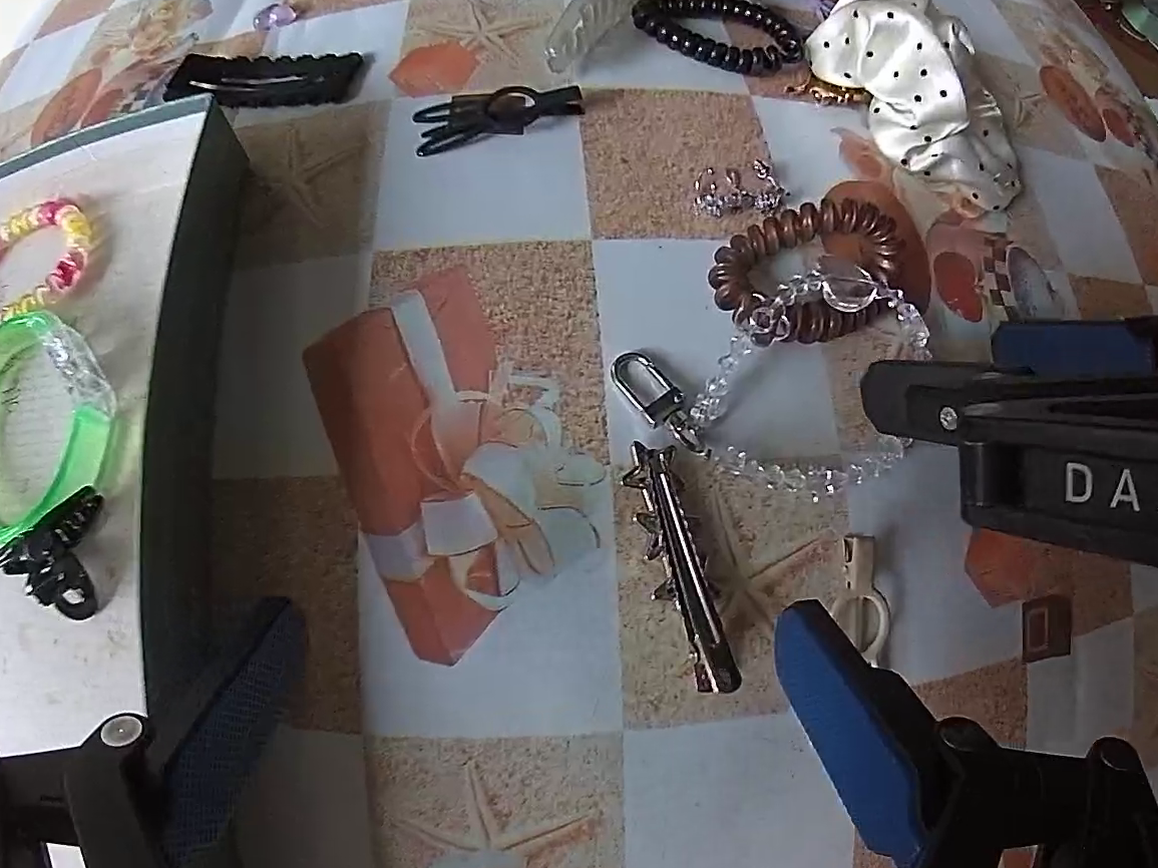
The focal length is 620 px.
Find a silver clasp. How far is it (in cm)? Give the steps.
Position in the image: (645, 386)
Edge pixels: (618, 357), (707, 452)
Span in the image = sqrt((707 - 618)^2 + (452 - 357)^2) = 130 px
Actual span ≈ 3.4 cm
Depth = focal length * actual span / span in the image = 620 * 3.4 / 130 = 16.2 cm
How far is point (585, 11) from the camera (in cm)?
17.3
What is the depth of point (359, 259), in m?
0.171
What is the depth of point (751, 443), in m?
0.155
